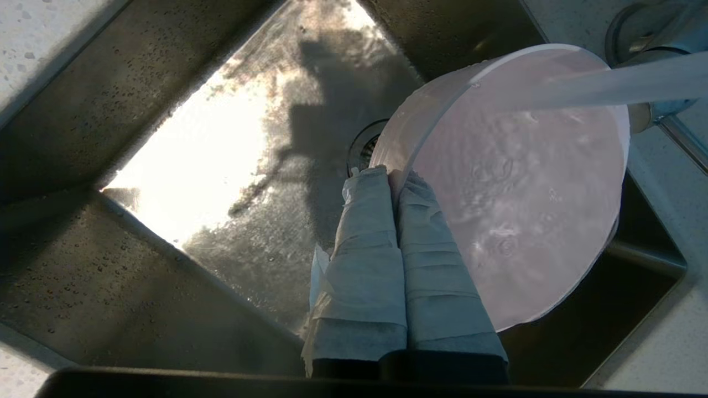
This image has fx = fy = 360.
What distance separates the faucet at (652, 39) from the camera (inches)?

Approx. 10.3in

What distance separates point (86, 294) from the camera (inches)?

Approx. 11.6in

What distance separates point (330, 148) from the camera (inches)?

Approx. 18.4in

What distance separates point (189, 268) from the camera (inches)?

Approx. 17.3in

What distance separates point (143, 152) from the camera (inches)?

Approx. 16.0in

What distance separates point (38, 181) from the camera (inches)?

Approx. 11.6in

